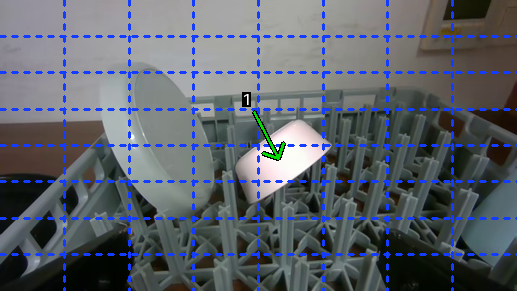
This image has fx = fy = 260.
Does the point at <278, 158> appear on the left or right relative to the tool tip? right
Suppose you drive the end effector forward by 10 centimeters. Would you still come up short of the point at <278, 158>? yes
